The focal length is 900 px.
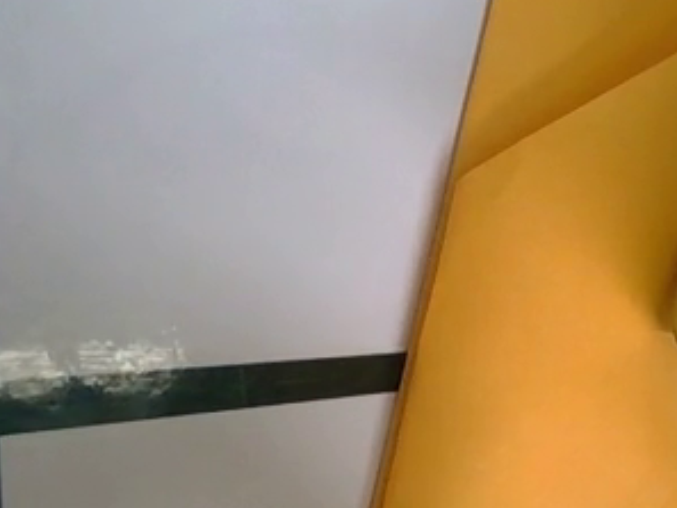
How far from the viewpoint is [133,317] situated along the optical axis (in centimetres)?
7.5

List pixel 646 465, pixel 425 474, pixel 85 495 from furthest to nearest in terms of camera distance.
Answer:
pixel 646 465 → pixel 425 474 → pixel 85 495

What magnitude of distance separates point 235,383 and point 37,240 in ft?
0.068

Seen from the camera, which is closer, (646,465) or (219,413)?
(219,413)

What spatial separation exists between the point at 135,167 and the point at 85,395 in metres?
0.019

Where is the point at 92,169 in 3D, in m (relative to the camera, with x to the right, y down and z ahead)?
(-0.019, -0.006, 0.074)

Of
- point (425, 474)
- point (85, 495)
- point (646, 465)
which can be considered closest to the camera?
point (85, 495)

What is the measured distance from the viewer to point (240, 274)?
0.082 m

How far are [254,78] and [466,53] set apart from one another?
2.8cm

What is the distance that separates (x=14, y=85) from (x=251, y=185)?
0.021m

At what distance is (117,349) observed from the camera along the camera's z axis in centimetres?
7.4

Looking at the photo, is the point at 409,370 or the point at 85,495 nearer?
the point at 85,495

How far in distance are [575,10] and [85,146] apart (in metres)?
0.065

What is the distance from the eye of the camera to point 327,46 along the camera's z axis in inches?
3.50

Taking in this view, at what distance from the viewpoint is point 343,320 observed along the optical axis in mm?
88

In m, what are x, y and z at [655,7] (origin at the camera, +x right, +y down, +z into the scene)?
(0.042, -0.033, 0.121)

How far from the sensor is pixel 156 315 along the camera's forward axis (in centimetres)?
7.7

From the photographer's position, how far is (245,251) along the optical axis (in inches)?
3.23

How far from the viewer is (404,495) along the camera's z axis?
3.58 inches

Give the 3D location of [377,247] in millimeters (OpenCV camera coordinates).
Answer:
(4, -1, 92)

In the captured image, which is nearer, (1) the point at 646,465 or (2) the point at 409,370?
(2) the point at 409,370

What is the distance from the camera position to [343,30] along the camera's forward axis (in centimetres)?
9.0
